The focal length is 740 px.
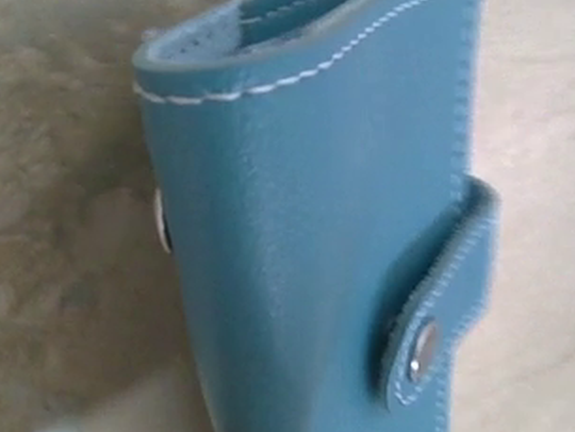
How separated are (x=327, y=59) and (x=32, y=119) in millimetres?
35

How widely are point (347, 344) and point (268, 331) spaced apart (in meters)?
0.035

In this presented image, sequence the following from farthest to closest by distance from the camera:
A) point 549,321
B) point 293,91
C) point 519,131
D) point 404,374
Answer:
point 549,321 > point 519,131 > point 404,374 > point 293,91

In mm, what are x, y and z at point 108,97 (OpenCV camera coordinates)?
(-22, -15, 89)

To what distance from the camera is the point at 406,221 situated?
4.33 inches

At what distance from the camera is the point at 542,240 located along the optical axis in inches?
7.21

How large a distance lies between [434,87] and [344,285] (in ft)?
0.113

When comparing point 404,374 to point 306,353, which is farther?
point 404,374

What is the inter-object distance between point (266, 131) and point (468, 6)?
2.33 inches

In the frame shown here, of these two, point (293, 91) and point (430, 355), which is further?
point (430, 355)

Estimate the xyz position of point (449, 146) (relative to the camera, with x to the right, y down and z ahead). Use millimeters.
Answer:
(25, -11, 117)

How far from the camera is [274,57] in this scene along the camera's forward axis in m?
0.063

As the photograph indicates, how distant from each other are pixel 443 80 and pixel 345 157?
0.114 ft

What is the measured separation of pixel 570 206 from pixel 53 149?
0.143 m

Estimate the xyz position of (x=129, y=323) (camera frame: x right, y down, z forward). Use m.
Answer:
(-0.022, 0.015, 0.101)

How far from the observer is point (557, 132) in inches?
6.80

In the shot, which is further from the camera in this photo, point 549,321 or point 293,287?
point 549,321

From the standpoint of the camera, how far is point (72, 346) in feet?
0.315

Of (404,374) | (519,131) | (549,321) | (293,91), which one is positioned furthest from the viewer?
(549,321)

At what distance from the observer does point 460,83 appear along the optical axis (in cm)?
11.4

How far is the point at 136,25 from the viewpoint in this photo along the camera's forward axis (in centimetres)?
8.9

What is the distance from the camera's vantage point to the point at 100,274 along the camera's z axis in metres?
0.096

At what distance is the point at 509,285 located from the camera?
0.584 ft
